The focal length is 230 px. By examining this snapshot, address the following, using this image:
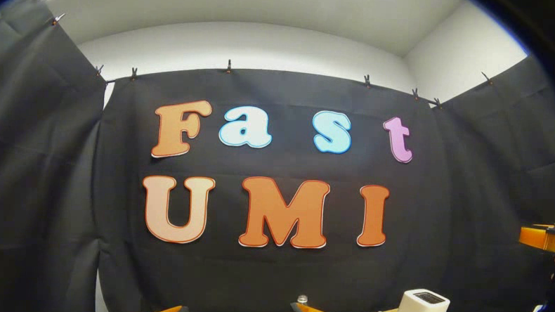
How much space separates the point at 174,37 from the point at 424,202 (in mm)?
1857

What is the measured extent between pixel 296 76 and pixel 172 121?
24.36 inches

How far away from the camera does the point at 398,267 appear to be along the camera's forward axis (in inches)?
28.72

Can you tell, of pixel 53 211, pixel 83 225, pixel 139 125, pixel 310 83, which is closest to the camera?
pixel 53 211

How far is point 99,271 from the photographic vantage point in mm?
595

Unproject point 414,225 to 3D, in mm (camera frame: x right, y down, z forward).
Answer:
(595, 291, 778)

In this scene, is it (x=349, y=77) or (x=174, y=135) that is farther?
(x=349, y=77)

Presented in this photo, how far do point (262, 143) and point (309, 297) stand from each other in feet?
2.39

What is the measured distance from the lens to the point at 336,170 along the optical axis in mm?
877

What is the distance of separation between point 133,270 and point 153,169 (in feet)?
1.71

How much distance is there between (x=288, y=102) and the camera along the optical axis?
0.98 metres

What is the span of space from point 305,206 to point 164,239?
586mm

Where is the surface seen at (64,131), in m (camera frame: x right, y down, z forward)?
(-0.840, -0.177, 0.602)

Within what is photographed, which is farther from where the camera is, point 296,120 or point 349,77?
point 349,77

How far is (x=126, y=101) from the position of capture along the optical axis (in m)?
0.87

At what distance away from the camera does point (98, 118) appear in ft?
2.66

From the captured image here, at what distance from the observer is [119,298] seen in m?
0.59

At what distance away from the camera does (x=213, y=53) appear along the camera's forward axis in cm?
134.0

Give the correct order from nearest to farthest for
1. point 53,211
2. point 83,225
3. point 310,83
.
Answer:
point 53,211 → point 83,225 → point 310,83

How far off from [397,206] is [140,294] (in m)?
1.20

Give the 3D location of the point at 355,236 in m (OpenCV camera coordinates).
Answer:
(0.313, 0.332, 0.777)

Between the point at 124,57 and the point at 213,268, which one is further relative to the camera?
the point at 124,57

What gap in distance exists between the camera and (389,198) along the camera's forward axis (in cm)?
81.8
